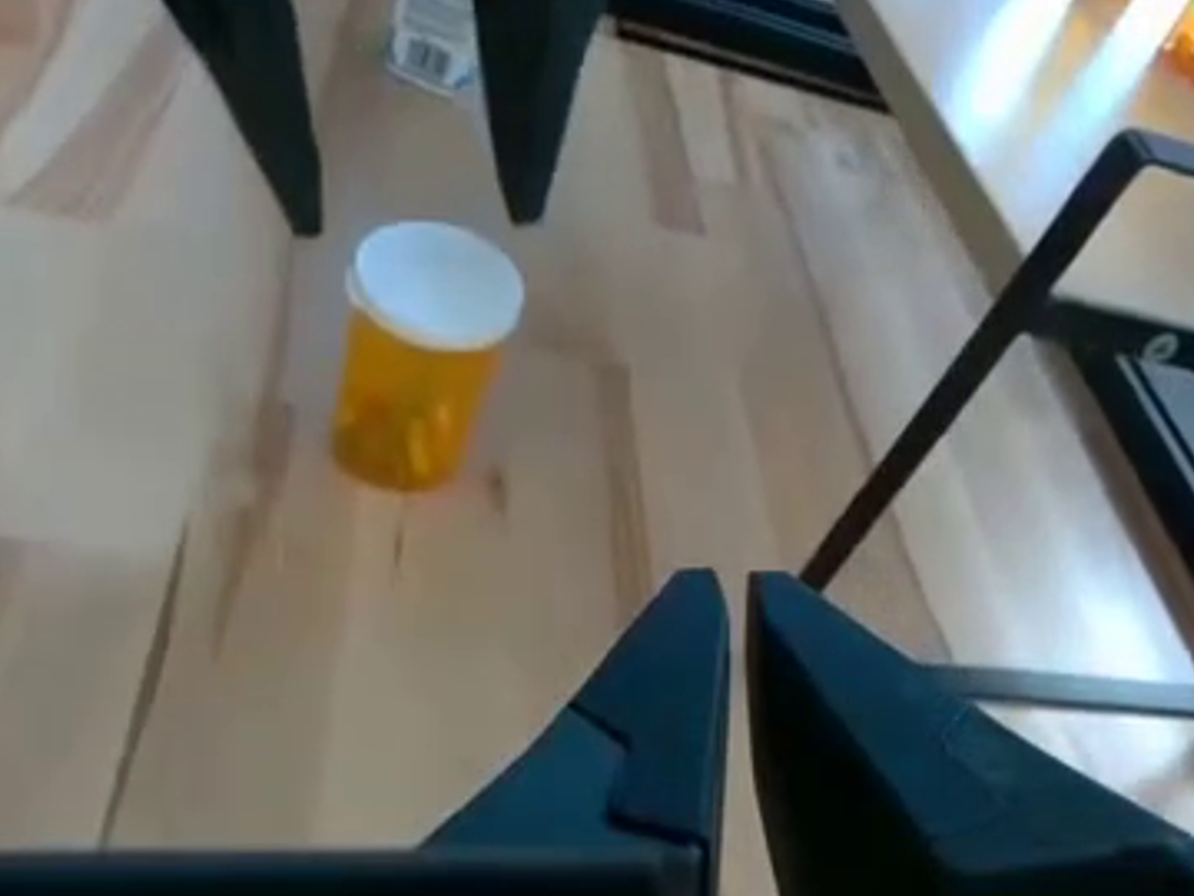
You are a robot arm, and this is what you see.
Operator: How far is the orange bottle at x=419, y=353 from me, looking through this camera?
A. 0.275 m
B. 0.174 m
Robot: A
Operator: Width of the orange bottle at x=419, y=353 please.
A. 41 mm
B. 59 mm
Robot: A
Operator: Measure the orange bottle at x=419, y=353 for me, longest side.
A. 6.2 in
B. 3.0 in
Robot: B
